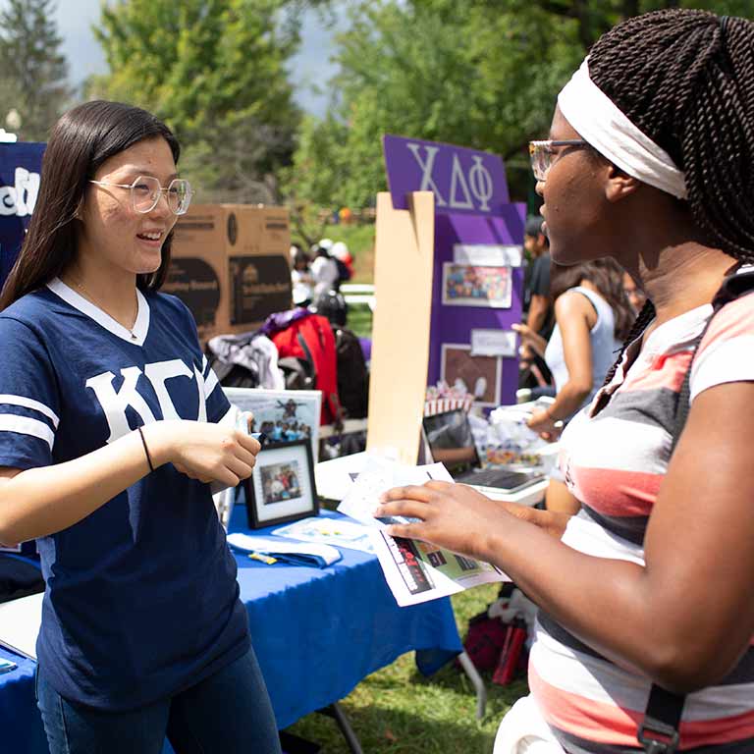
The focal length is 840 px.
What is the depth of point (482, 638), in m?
3.803
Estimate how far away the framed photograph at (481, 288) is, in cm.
416.4
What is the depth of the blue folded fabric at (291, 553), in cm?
267.4
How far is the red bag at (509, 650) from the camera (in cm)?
371.9
